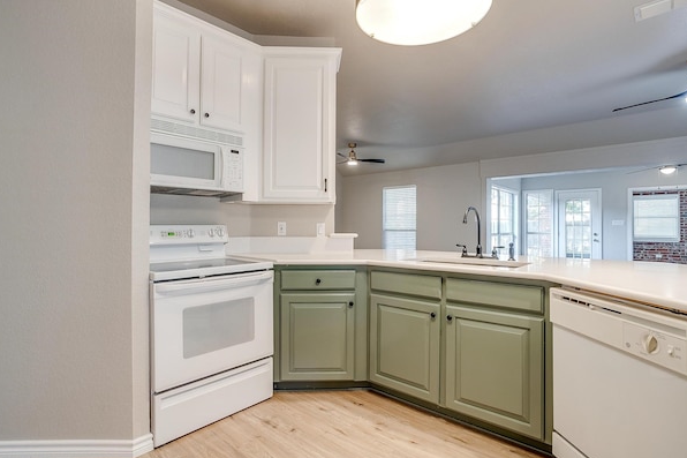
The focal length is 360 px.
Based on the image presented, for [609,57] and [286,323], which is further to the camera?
[609,57]

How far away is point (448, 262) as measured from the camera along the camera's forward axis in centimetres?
230

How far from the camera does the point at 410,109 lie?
4.48 meters

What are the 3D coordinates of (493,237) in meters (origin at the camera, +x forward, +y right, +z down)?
(6.77, 2.80, 0.15)

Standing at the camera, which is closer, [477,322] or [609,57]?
[477,322]

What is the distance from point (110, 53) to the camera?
1.67 meters

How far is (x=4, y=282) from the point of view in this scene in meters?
1.57

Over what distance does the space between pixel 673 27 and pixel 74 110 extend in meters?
3.90

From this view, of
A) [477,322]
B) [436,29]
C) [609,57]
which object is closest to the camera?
[436,29]

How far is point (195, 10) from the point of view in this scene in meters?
2.45

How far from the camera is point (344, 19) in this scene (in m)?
2.53

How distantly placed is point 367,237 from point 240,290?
6.02 meters

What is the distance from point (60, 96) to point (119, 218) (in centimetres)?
62

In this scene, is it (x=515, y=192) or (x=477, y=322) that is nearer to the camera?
(x=477, y=322)

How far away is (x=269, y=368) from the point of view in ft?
7.27

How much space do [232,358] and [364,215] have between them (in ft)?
20.4

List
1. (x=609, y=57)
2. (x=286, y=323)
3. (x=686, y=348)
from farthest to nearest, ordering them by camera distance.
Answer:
(x=609, y=57) → (x=286, y=323) → (x=686, y=348)

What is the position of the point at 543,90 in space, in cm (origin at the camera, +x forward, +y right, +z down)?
(385, 211, -146)

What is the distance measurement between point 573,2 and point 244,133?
233 cm

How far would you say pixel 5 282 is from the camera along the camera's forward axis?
1576 mm

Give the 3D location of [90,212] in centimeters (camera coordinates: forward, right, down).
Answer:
(165, -118, -8)

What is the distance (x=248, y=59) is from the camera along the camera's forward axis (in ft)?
8.02

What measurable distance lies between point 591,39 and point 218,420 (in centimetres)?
373
